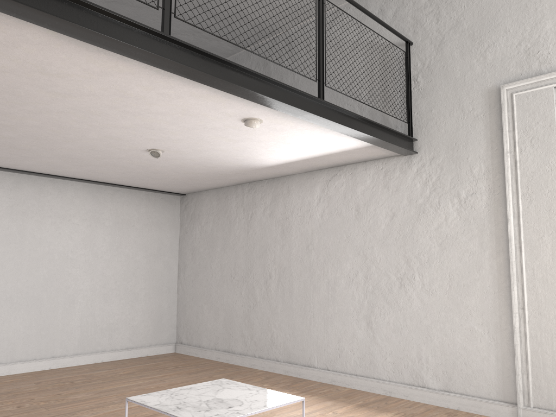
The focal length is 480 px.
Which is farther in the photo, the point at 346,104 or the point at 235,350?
the point at 235,350

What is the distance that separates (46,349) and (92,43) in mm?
4817

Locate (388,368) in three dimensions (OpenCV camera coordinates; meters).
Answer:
(1.13, 1.59, 4.93)

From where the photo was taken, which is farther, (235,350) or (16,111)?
(235,350)

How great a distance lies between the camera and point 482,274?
4.37 metres

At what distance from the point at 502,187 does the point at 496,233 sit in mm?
418

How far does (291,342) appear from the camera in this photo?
5.86 m

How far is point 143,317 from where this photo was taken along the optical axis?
7.12m

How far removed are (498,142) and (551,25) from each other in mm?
1069

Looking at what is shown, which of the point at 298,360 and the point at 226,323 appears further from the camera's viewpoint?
the point at 226,323

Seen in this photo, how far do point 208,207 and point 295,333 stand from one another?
7.99 ft

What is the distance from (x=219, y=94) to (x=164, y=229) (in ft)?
14.7

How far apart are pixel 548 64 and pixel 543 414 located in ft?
9.60

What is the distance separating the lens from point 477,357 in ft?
14.2

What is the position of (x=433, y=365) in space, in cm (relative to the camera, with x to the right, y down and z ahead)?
(148, 146, 461)

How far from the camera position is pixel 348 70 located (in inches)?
222

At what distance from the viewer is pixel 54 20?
235 centimetres

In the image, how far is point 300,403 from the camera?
4584 mm

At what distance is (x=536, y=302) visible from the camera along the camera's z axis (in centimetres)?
404

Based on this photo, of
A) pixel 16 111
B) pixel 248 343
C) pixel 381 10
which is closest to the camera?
pixel 16 111

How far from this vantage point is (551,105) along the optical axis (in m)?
4.11

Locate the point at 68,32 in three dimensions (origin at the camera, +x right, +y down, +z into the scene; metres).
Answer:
(-1.07, -0.92, 2.47)

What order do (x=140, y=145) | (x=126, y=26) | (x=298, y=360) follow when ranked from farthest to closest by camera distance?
(x=298, y=360)
(x=140, y=145)
(x=126, y=26)
